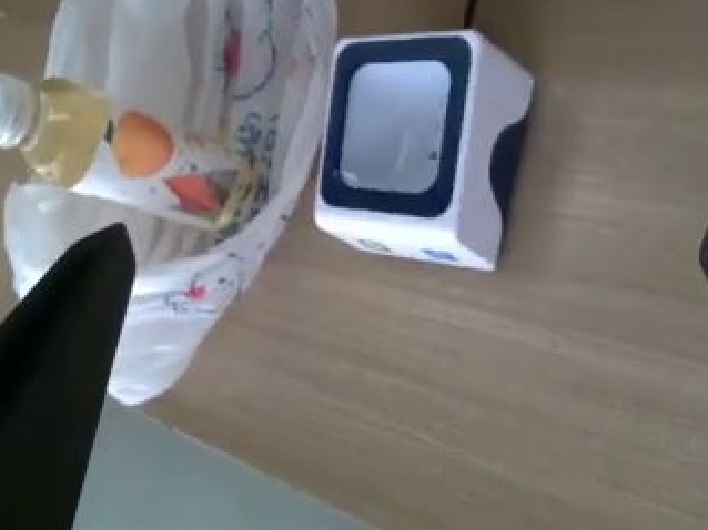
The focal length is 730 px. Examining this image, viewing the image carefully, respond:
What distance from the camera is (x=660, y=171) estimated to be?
1.175 ft

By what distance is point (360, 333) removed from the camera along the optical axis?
447 millimetres

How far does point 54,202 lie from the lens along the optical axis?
544 millimetres

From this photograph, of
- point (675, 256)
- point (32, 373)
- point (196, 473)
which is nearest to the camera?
point (32, 373)

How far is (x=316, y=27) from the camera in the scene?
462 mm

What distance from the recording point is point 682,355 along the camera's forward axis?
33.5cm

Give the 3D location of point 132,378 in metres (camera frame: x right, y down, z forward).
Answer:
(-0.149, 0.076, 0.489)

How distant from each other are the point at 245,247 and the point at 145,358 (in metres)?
0.108

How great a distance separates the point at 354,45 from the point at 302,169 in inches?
3.23

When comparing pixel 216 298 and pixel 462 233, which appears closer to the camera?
pixel 462 233

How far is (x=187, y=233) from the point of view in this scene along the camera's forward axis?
547 mm

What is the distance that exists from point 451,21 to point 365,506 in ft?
0.982

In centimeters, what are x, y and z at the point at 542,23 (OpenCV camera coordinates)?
(10.7, -13.7, 41.4)

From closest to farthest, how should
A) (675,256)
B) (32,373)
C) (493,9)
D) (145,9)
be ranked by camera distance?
(32,373)
(675,256)
(493,9)
(145,9)

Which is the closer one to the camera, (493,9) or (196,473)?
(493,9)

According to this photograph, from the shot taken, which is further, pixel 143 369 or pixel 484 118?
pixel 143 369

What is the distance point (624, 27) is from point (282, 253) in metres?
0.251

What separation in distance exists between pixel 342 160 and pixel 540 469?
0.193 meters

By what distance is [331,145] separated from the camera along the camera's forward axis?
0.405 meters

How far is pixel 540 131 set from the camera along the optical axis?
1.314 feet

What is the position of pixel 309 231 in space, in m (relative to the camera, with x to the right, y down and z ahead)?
(-0.029, -0.022, 0.486)

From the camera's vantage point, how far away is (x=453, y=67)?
0.363 metres
